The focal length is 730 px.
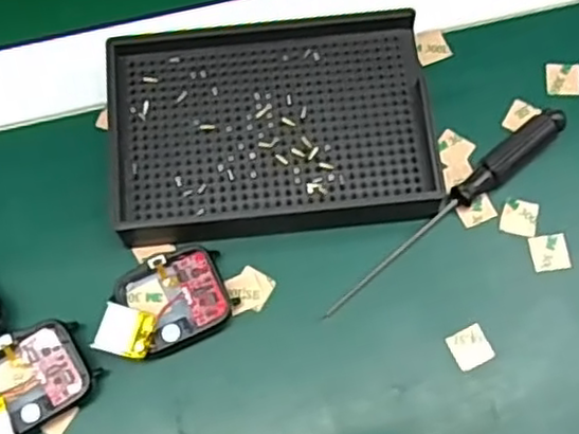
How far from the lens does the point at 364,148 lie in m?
0.32

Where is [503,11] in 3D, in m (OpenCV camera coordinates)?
(0.101, -0.097, 0.352)

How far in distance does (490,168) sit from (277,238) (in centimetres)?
9.6

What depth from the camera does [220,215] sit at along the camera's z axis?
30.8cm

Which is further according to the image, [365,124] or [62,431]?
[365,124]

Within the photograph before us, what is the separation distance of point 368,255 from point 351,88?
0.243 ft

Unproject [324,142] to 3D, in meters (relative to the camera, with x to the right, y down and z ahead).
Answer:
(0.015, -0.032, 0.316)

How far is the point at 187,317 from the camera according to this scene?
0.980ft

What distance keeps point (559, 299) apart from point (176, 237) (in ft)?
0.54

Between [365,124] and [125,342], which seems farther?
[365,124]

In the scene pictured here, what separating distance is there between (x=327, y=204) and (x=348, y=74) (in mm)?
62

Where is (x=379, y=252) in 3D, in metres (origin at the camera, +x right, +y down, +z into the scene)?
(0.039, 0.015, 0.315)

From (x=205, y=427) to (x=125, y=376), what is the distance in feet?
0.13

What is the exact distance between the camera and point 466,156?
0.33 meters

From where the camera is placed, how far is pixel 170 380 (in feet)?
0.97

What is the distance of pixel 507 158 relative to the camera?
0.31 meters

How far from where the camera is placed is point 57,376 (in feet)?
0.96

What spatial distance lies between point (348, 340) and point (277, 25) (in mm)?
145

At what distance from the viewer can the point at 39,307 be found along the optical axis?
12.48 inches

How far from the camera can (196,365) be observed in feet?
0.98
